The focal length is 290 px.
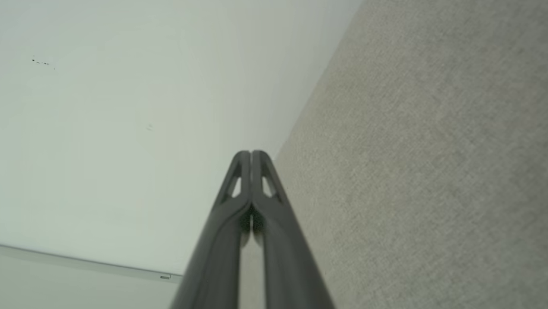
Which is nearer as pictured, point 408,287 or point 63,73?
point 408,287

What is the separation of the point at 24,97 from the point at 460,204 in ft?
2.610

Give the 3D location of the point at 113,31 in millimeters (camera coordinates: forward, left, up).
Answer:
(534, 314, 241)

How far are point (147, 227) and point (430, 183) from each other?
0.863 meters

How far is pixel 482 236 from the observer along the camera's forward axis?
15.3 cm

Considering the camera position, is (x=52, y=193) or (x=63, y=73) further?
(x=52, y=193)

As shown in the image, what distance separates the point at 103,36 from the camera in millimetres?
536

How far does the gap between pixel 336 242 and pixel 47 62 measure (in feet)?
2.146

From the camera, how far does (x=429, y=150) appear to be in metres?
0.194

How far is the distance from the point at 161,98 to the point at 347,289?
55.2cm

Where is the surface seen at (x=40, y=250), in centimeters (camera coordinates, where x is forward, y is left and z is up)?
(87.7, 75.9, -31.3)

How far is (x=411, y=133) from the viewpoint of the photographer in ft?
0.694

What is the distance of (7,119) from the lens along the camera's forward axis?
2.009ft

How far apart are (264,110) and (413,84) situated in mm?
463

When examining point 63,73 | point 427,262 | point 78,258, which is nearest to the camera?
point 427,262

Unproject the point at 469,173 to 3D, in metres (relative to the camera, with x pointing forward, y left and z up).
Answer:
(0.166, -0.105, -0.010)

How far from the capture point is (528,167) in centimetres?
14.2

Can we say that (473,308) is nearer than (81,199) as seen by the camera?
Yes

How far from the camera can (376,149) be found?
24.2cm

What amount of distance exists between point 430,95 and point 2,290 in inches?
41.94

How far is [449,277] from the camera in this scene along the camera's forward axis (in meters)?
0.163

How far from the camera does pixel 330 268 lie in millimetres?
255

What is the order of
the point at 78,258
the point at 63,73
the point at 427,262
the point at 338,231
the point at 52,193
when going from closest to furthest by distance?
the point at 427,262
the point at 338,231
the point at 63,73
the point at 52,193
the point at 78,258
